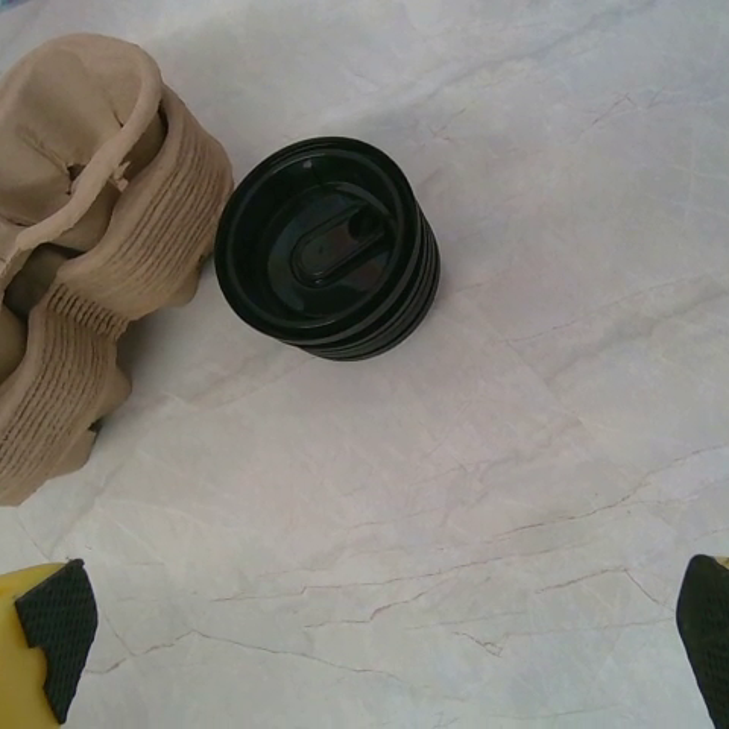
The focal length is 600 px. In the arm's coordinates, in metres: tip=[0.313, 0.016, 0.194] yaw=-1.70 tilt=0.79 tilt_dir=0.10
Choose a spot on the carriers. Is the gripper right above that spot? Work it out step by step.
Carriers: at (41, 274)
Spot straight below the gripper: (478, 565)
Offset right in the image ≈ -0.174 m
Offset up in the image ≈ 0.123 m
Image right, in the arm's axes = (cos(yaw), sin(yaw)) = (cos(-1.70), sin(-1.70)) = (-0.129, -0.992)
Image up, in the arm's axes = (-sin(yaw), cos(yaw)) = (0.992, -0.129)
Move = offset right × image right + offset up × image up = -0.174 × (-0.129, -0.992) + 0.123 × (0.992, -0.129) = (0.144, 0.157) m
Target = tip + move = (0.313, 0.016) + (0.144, 0.157) = (0.457, 0.173) m
Length of the move = √(0.144² + 0.157²) = 0.213 m
Lined up (within 0.02 m)? 0.213 ≥ 0.02, so no
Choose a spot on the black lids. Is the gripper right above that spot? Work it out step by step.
Black lids: at (327, 251)
Spot straight below the gripper: (478, 565)
Offset right in the image ≈ -0.053 m
Offset up in the image ≈ 0.132 m
Image right, in the arm's axes = (cos(yaw), sin(yaw)) = (cos(-1.70), sin(-1.70)) = (-0.129, -0.992)
Image up, in the arm's axes = (-sin(yaw), cos(yaw)) = (0.992, -0.129)
Move = offset right × image right + offset up × image up = -0.053 × (-0.129, -0.992) + 0.132 × (0.992, -0.129) = (0.138, 0.036) m
Target = tip + move = (0.313, 0.016) + (0.138, 0.036) = (0.451, 0.052) m
Length of the move = √(0.138² + 0.036²) = 0.143 m
Lined up (within 0.02 m)? 0.143 ≥ 0.02, so no
